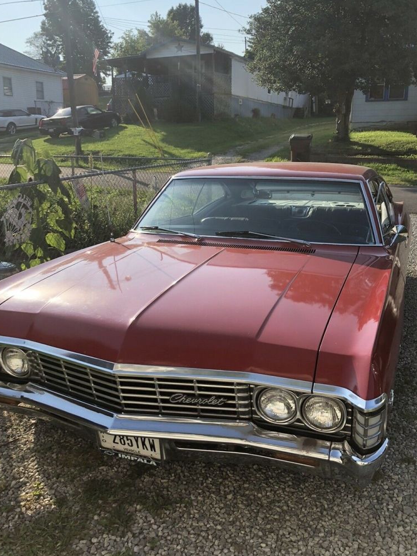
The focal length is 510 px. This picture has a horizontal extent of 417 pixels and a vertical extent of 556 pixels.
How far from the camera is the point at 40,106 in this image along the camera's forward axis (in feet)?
109

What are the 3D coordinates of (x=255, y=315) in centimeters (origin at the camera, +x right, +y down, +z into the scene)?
(22, 17, 236)

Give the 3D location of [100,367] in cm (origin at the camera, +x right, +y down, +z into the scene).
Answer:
(-48, 40, 226)

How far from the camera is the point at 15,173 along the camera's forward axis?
545 centimetres

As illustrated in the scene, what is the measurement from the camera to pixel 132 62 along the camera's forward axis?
1235 inches

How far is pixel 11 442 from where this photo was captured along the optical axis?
3058 millimetres

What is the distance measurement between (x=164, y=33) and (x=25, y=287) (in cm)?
7000

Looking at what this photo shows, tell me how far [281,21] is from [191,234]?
15978mm

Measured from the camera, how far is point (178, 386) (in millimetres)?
2237

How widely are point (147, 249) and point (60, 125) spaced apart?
68.2ft

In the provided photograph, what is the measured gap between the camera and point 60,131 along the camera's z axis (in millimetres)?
22443

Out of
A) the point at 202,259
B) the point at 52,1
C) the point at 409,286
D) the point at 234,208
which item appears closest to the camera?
the point at 202,259

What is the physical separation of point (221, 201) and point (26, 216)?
2.59 metres

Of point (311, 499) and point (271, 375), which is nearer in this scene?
point (271, 375)

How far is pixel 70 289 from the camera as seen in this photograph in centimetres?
278

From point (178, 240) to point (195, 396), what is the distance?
1.56 metres

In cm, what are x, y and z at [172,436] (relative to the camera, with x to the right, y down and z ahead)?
(-15, 69, 222)

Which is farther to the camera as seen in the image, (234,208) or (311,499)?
(234,208)

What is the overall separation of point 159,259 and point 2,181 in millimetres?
10167

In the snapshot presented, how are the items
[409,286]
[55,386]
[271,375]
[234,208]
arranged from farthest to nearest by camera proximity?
[409,286] > [234,208] > [55,386] > [271,375]

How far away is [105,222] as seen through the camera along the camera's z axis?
7.49 metres

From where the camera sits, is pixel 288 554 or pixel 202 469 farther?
pixel 202 469

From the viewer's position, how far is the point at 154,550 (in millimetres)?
2278
